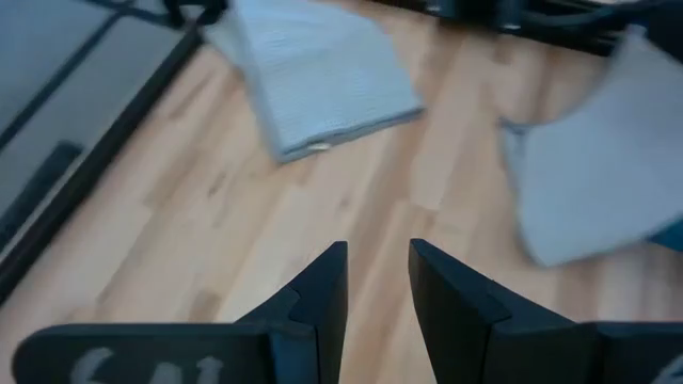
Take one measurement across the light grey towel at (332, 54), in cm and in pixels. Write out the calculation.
Real size ≈ 20.9 cm
Opposite edges: (250, 95), (381, 30)
Size in pixels = √((381 − 250)² + (95 − 30)²) = 146 px
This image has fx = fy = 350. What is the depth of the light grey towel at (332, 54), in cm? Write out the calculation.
Depth = focal length × real size / size in pixels = 350 × 20.9 / 146 = 50.1 cm
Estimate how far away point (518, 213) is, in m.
0.39
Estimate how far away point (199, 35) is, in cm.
51.5
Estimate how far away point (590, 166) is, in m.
0.37
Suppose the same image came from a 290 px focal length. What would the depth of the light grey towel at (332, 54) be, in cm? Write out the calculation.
Depth = focal length × real size / size in pixels = 290 × 20.9 / 146 = 41.5 cm
